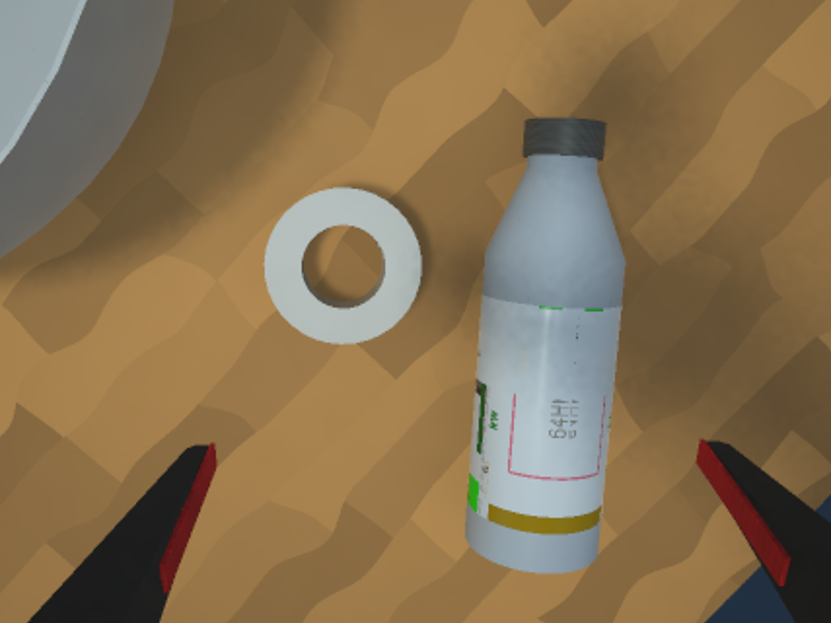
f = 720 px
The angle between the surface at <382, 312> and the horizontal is 0°.
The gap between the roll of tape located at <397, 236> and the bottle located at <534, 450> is 2.4 cm.
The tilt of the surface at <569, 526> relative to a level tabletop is 13°.
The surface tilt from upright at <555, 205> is 60°.
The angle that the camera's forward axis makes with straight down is 11°.
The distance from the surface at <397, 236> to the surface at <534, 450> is 9.4 cm.
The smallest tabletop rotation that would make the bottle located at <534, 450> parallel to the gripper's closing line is 86°.
